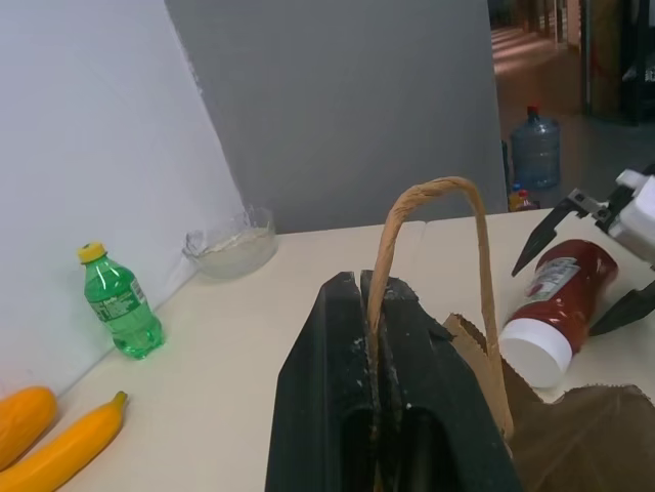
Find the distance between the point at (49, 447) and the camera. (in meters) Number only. 0.374
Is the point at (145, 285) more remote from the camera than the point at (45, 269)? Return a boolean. true
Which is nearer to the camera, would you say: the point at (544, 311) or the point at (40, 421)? point at (544, 311)
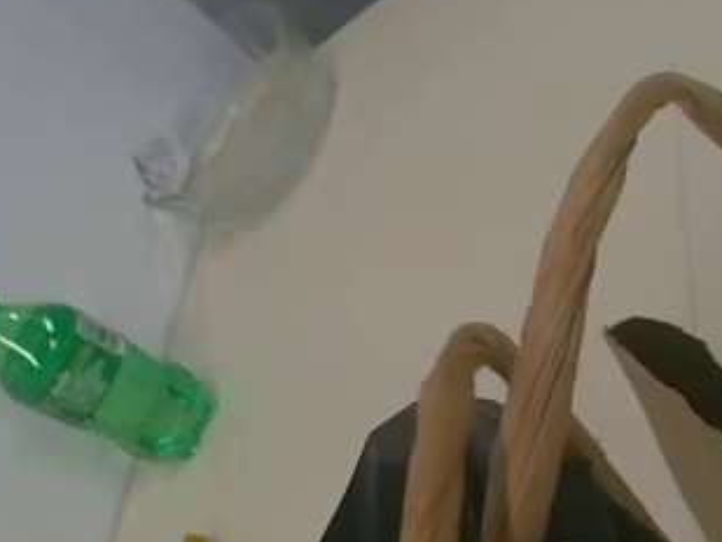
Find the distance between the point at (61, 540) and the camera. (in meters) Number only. 0.540
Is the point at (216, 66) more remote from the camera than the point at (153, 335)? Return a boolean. true
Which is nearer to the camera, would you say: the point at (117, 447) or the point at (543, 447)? point at (543, 447)
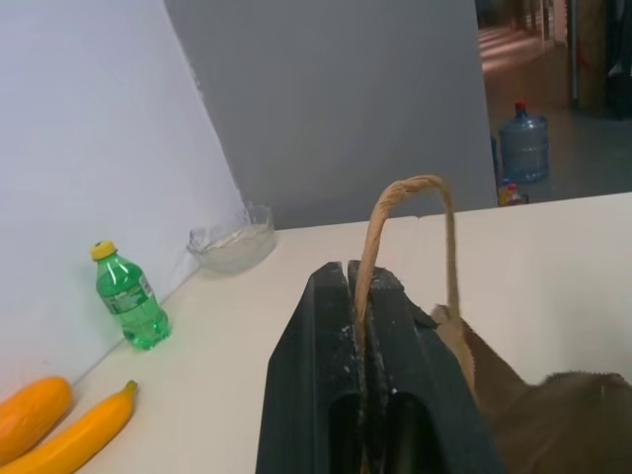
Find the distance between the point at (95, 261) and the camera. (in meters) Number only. 0.493
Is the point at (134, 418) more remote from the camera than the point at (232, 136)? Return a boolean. false
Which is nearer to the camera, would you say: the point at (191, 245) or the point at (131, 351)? point at (131, 351)
